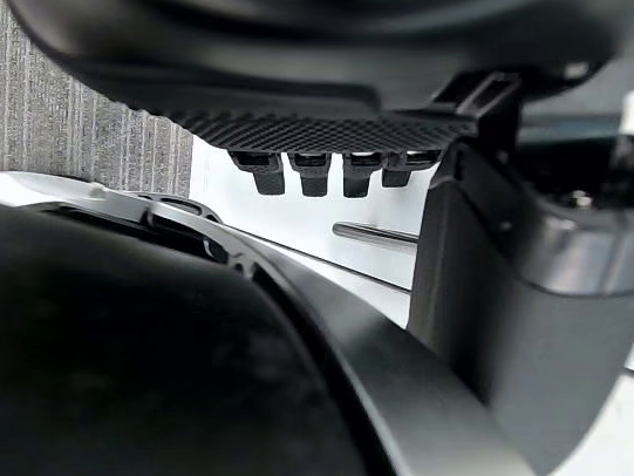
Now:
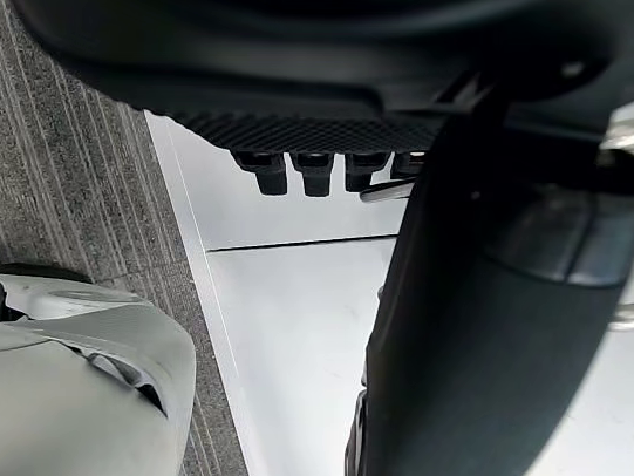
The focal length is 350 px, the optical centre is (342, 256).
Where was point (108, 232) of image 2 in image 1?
[122, 168]
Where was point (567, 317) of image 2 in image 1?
on the gripper
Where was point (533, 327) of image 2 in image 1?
on the gripper
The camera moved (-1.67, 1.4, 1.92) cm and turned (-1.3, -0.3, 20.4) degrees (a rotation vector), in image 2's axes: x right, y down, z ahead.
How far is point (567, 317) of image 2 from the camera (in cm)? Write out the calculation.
Same point in image 1: it moves with the camera, so can't triangulate
Depth by eye: about 4.4 cm
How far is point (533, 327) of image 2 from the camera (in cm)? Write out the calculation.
Same point in image 1: it moves with the camera, so can't triangulate
Depth by eye: about 4.4 cm
